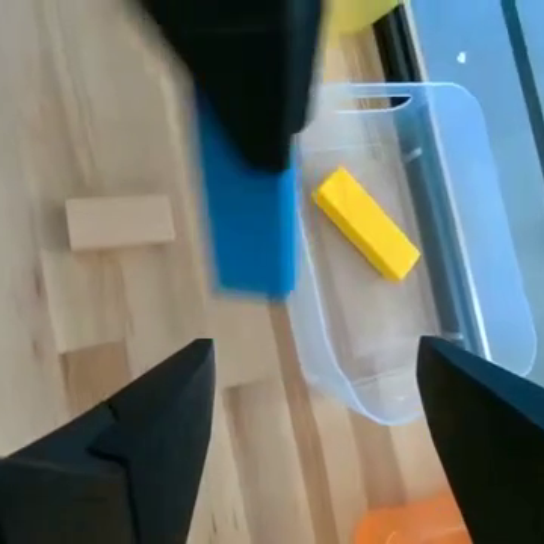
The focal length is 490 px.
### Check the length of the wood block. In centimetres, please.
6.2cm

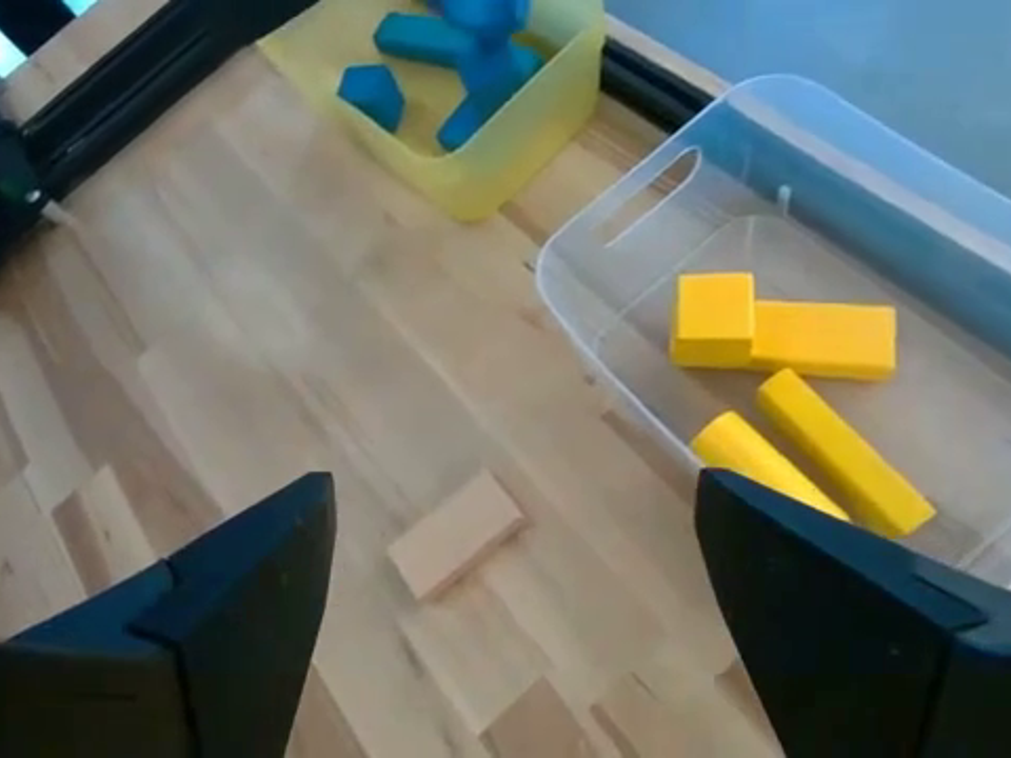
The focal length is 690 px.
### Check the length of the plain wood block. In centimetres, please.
6.3cm

